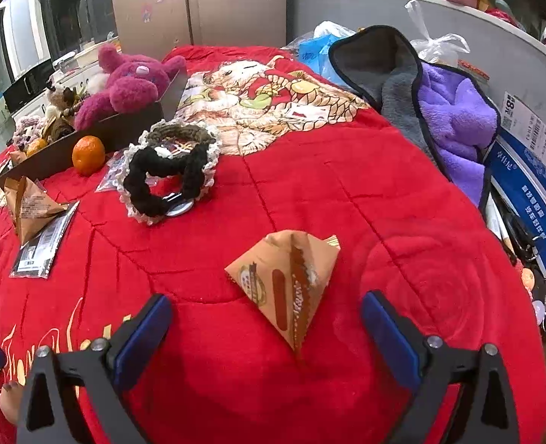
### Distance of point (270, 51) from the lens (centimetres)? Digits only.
40.5

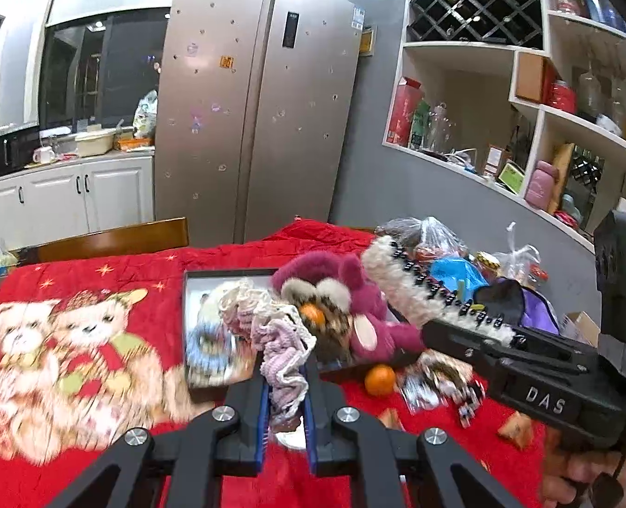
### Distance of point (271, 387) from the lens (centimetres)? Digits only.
9.0

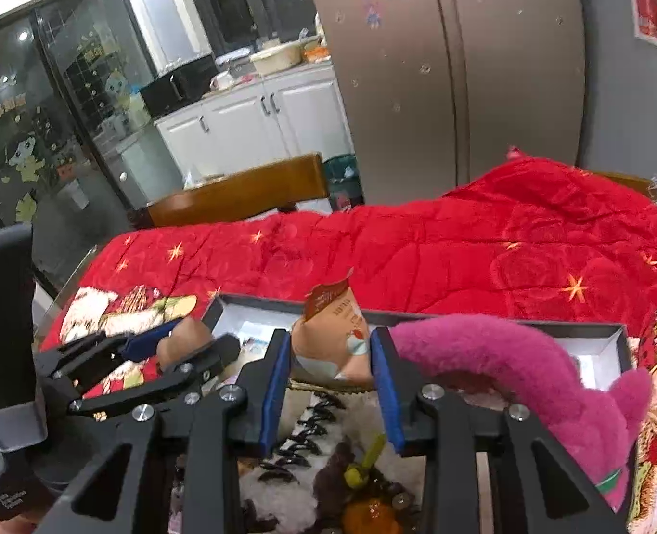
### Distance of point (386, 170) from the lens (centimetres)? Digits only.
109.0

